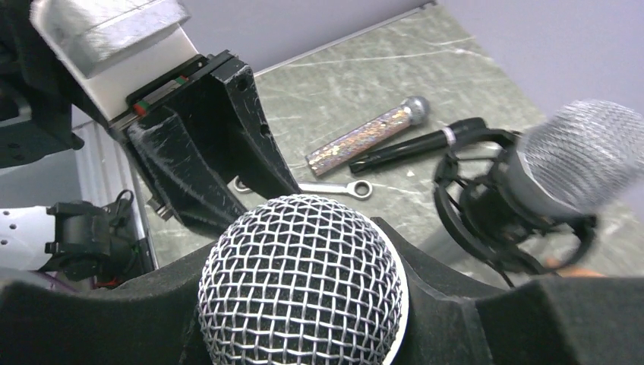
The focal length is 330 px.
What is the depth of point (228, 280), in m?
0.075
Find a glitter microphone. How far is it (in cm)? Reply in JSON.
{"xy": [408, 114], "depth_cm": 55.4}
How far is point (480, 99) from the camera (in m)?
0.604
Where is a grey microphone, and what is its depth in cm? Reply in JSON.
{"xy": [576, 163], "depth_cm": 13.9}
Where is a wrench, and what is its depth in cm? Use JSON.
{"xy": [358, 189], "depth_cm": 54.5}
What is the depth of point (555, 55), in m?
0.525
